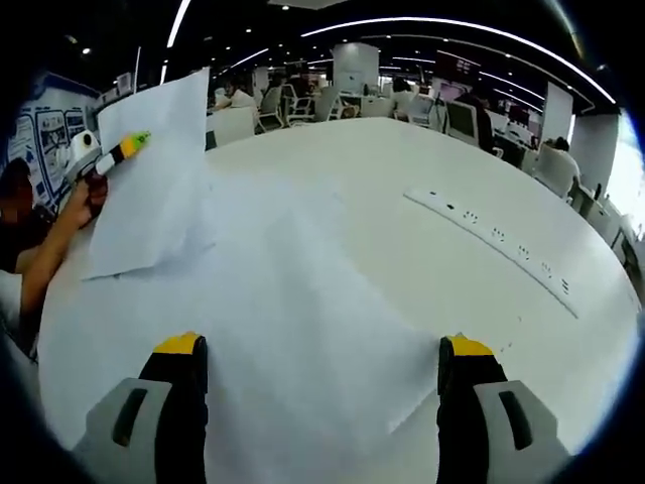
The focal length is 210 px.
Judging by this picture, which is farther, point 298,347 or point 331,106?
point 331,106

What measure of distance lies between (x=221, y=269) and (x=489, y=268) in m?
0.238

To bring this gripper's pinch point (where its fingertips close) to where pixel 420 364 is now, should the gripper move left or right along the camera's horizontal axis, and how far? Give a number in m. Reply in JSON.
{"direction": "right", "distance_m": 0.046}

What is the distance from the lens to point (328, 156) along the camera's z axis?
1.147 ft

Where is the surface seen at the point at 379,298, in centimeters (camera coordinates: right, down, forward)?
(3.9, 3.7, 13.8)

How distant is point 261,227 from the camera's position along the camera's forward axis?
0.199 m

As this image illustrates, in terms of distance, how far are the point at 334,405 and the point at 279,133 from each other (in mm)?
591

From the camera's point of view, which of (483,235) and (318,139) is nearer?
(483,235)

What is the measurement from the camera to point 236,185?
27.5cm

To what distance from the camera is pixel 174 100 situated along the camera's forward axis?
191 mm

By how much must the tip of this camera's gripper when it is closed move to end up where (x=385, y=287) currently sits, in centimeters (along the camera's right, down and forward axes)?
(3.4, -2.4, 1.7)

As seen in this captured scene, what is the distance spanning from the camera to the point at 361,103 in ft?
9.213

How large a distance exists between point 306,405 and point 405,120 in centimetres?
349.9

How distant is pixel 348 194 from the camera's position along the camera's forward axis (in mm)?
246

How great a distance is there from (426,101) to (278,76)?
315.4 centimetres

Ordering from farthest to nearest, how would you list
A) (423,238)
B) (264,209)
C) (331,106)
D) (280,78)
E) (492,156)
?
(280,78) → (331,106) → (492,156) → (264,209) → (423,238)

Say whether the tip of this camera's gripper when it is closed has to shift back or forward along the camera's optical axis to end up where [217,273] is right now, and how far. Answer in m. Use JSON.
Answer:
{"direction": "forward", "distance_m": 0.027}

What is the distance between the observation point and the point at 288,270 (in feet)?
0.518

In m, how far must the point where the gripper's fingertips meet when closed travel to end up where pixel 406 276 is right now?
0.066

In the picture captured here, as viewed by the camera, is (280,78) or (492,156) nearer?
(492,156)

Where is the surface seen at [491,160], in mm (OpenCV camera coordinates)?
(504, -251, 448)

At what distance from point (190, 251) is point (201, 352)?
12.5cm

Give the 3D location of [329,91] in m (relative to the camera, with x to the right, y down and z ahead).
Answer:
(0.058, -1.424, 1.596)

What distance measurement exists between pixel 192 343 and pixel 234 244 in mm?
113

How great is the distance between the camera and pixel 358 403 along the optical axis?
0.087 metres

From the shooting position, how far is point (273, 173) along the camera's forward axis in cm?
29.8

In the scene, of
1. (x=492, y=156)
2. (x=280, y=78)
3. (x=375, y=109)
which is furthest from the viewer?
(x=280, y=78)
